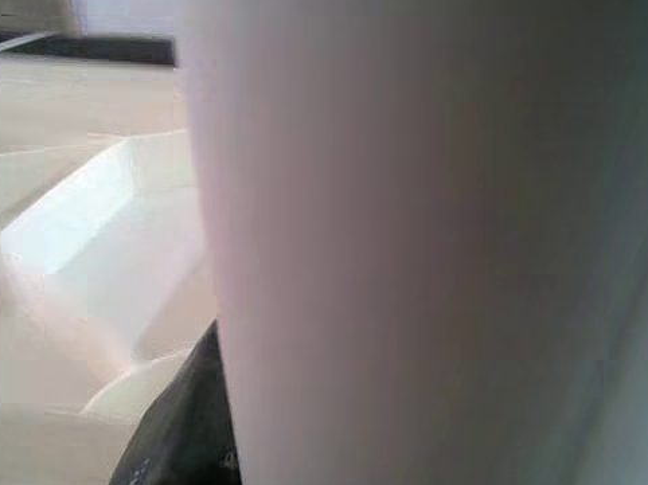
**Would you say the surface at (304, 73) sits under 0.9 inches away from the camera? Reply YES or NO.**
NO

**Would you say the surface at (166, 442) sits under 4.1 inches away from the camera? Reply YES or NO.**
YES

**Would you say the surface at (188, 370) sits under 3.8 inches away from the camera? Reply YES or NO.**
YES

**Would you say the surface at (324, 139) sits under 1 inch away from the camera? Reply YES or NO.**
NO

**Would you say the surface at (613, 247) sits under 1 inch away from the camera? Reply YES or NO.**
NO

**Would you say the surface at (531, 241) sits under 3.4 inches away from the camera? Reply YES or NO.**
YES

